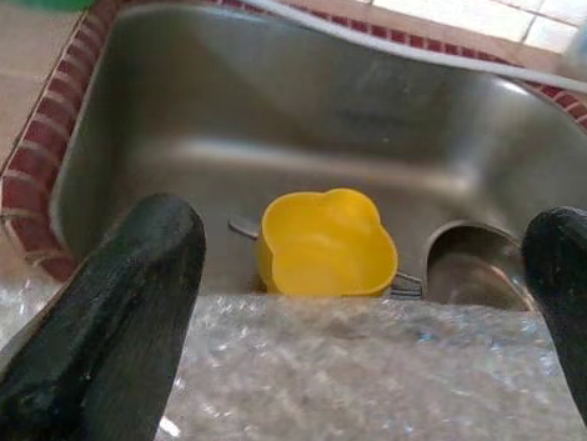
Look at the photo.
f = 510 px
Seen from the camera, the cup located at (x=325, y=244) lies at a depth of 16 in.
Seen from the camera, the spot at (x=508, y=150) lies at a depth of 19 in.
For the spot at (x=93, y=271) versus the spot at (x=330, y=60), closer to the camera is the spot at (x=93, y=271).
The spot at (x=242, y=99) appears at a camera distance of 18 in.
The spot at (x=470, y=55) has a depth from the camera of 18 in.
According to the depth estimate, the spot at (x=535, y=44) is 21 in from the camera.
